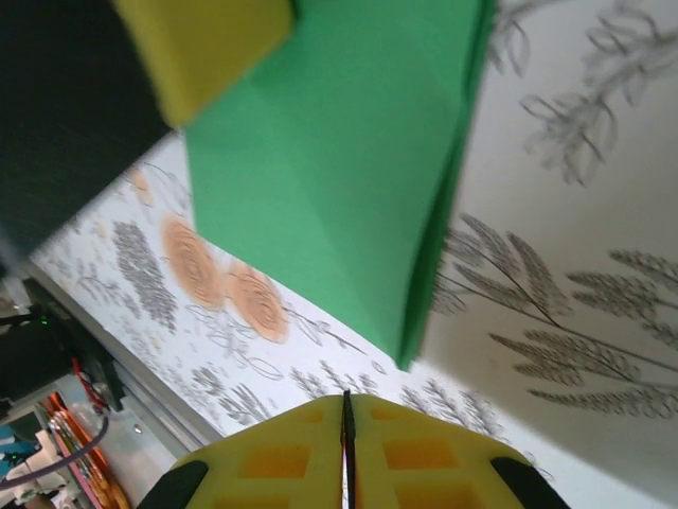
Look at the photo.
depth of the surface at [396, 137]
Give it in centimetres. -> 8.2
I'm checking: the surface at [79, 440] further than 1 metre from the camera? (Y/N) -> N
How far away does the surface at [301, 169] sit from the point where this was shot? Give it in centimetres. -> 10.4
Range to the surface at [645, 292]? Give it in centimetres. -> 6.5
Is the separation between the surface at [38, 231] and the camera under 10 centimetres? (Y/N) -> Y
